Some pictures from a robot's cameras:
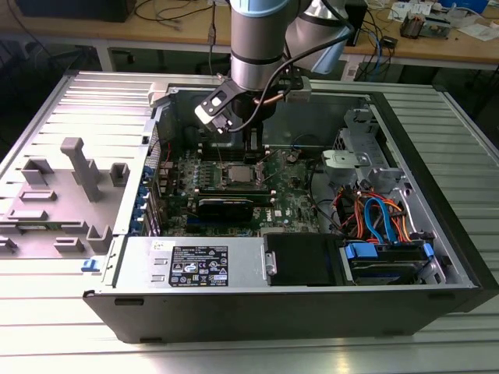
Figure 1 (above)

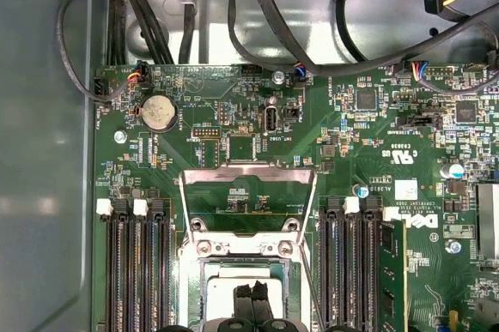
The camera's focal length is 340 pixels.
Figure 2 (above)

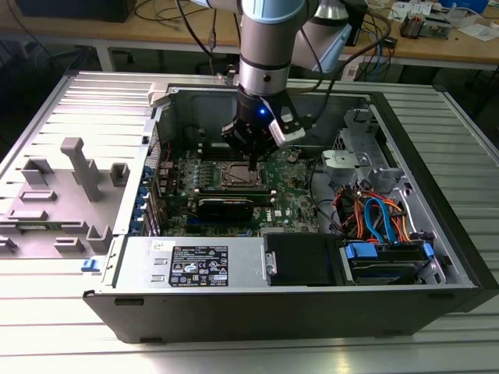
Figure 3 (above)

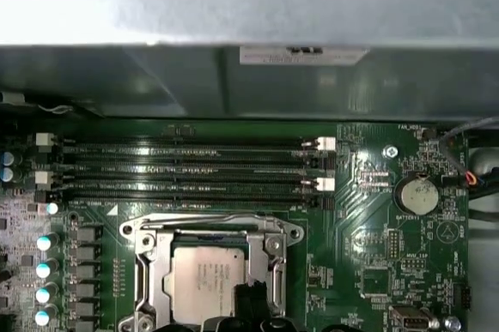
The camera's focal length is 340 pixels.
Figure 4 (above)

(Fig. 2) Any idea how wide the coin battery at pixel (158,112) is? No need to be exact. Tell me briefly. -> Somewhere near 2 centimeters.
